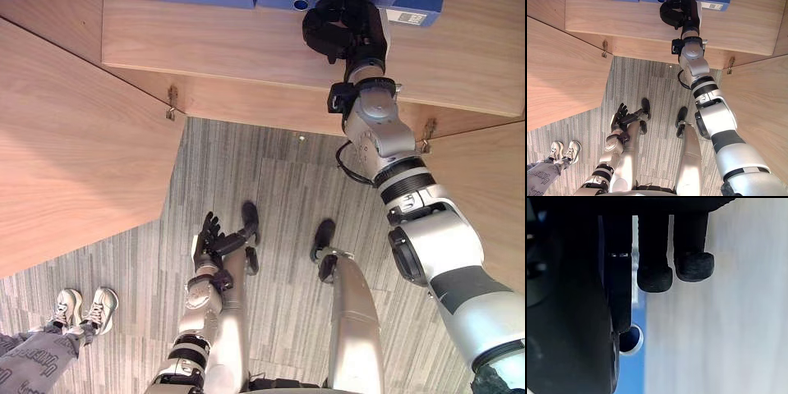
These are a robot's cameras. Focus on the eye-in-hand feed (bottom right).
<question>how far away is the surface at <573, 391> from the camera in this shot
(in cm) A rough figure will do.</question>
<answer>8</answer>
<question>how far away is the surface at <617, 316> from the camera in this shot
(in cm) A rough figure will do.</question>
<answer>11</answer>
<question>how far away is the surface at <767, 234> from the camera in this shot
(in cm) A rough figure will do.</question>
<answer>12</answer>
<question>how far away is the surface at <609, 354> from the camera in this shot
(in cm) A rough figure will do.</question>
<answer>8</answer>
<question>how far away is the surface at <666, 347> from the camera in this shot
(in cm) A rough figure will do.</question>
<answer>18</answer>
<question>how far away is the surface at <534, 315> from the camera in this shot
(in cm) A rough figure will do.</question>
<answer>6</answer>
